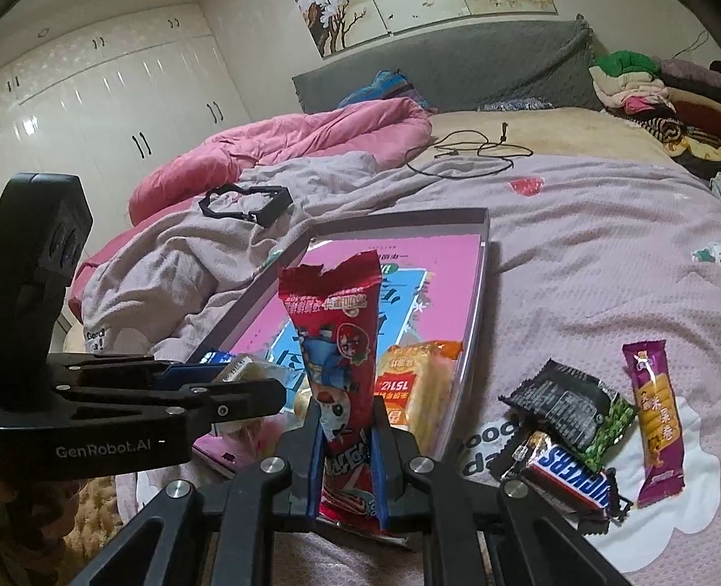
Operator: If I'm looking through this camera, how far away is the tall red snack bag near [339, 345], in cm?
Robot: 9.2 cm.
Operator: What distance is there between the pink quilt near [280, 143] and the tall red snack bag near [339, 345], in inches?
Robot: 38.4 in.
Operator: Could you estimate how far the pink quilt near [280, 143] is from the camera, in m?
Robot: 0.892 m.
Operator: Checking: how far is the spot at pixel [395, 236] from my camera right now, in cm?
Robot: 35.2 cm.
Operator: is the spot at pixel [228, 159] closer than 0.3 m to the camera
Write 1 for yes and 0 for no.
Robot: 0
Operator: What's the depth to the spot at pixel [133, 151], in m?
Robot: 1.685 m.
